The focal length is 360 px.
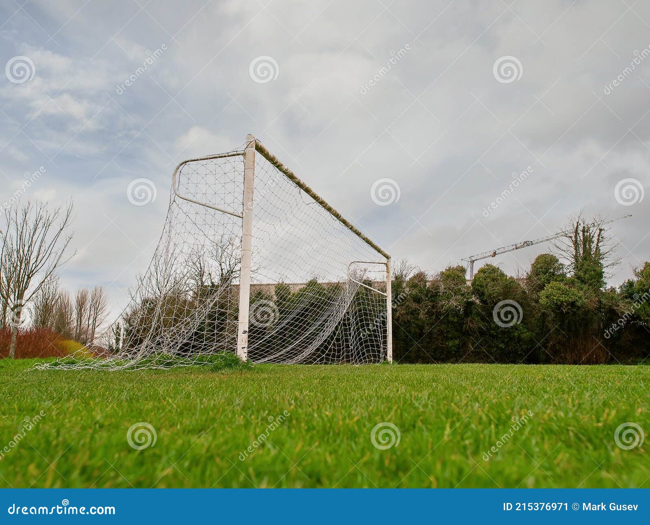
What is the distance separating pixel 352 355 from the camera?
11.1 m

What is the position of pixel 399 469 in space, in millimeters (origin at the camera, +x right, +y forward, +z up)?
(252, 1205, -699)

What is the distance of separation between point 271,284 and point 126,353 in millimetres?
2948

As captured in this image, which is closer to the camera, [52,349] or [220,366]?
[220,366]

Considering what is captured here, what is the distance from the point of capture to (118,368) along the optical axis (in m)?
5.52

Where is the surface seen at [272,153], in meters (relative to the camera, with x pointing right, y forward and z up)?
(-0.98, 6.70, 2.05)

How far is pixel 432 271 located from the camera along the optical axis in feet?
45.4

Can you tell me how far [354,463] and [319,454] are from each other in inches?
5.6

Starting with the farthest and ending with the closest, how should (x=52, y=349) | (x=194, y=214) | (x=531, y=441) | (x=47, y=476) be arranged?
(x=52, y=349) → (x=194, y=214) → (x=531, y=441) → (x=47, y=476)

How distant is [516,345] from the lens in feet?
41.4

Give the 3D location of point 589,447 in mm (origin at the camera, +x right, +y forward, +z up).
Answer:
(1027, 1382, -716)

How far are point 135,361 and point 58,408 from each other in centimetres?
405

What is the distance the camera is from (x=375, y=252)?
36.7ft

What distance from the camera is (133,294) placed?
13164 mm

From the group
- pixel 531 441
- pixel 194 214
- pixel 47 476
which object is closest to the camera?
pixel 47 476

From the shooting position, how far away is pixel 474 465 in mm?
1160

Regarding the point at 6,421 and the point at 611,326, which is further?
the point at 611,326

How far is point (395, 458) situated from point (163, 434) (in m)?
0.98

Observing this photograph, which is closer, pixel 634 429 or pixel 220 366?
pixel 634 429

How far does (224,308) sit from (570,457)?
607cm

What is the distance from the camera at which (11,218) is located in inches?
351

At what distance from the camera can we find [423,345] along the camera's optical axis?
43.4ft

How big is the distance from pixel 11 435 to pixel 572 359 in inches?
576
